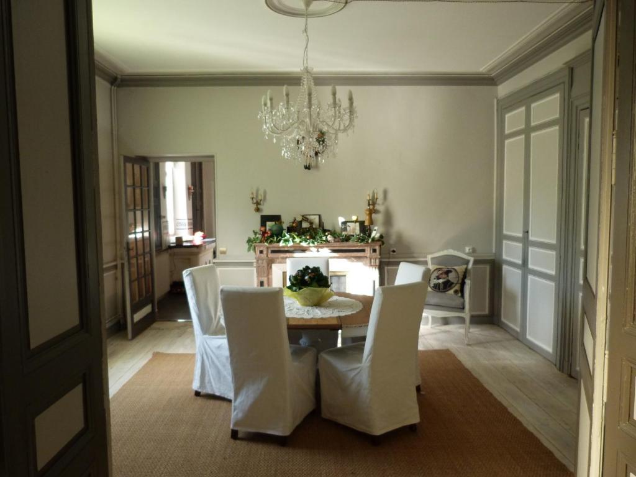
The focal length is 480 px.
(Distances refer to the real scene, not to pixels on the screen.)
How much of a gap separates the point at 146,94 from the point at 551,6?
397cm

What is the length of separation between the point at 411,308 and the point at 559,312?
1899mm

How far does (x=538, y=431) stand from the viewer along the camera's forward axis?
2.95 metres

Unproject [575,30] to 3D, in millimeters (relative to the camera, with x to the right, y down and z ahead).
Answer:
(2010, -1622, 3717)

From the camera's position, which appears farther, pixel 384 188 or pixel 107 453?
pixel 384 188

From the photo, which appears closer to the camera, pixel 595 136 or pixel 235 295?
pixel 595 136

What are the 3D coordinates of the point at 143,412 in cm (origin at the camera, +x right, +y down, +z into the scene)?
(-118, 118, 323)

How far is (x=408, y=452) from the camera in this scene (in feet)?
8.91

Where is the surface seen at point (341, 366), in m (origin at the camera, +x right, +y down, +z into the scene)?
(0.15, 0.77, 2.89)

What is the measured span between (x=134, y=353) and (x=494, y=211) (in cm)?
408

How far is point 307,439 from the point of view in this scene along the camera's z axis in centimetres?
285

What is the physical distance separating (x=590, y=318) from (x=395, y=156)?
3.56 metres

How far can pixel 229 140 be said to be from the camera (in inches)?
207

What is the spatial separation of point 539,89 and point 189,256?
5.06 m

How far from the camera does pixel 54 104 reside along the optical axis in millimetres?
1325

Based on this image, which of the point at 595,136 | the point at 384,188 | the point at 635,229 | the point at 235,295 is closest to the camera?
the point at 635,229

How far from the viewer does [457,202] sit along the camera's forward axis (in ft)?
17.6

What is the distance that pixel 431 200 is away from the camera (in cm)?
536

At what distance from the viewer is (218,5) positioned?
3.31m

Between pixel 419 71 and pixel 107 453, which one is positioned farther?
pixel 419 71

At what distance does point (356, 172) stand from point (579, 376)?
134 inches

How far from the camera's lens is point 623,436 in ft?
5.20

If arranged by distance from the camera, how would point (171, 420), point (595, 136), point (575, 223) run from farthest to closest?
point (575, 223) → point (171, 420) → point (595, 136)
